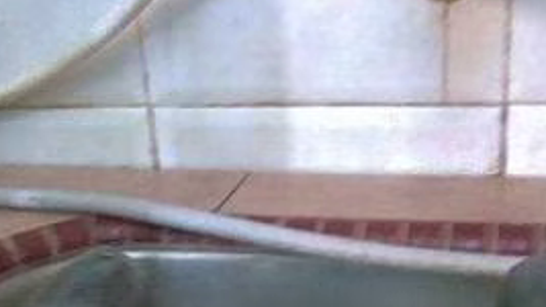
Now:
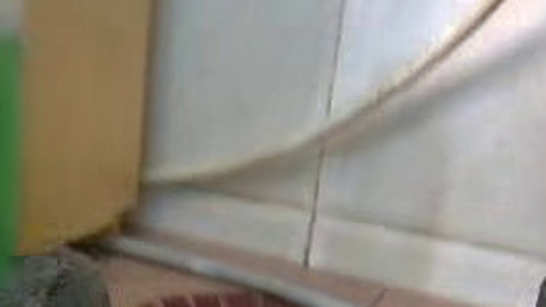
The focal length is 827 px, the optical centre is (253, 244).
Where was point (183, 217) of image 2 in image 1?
[8, 145]
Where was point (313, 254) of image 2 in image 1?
[163, 154]
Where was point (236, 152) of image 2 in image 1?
[45, 55]
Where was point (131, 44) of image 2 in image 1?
out of view
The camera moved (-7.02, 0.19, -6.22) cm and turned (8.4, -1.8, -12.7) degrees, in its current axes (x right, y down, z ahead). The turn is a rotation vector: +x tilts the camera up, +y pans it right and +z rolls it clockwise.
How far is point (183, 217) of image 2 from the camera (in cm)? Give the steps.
Same point in image 1: (8, 145)
Lens distortion: small
Corrected for the turn = (8, 145) rotated by (-8.4, 1.8, 12.7) degrees = (52, 219)
Shift in x = 52 - 183 = -131 px
Pixels from centre = 52 - 253 = -201 px
Depth = (focal length × move right - pixels from centre × move ahead) / shift = (827 × (-7.02) - (-201) × (-6.22)) / (-131) = (-5805.54 - 1250.22) / (-131) = -7055.76 / (-131) = 53.9 cm
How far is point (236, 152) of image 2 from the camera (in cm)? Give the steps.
Same point in image 1: (45, 55)
Lens distortion: small
Corrected for the turn = (45, 55) rotated by (-8.4, 1.8, 12.7) degrees = (109, 143)
Shift in x = 109 - 236 = -127 px
Pixels from centre = 109 - 253 = -144 px
Depth = (focal length × move right - pixels from centre × move ahead) / shift = (827 × (-7.02) - (-144) × (-6.22)) / (-127) = (-5805.54 - 895.68) / (-127) = -6701.22 / (-127) = 52.8 cm
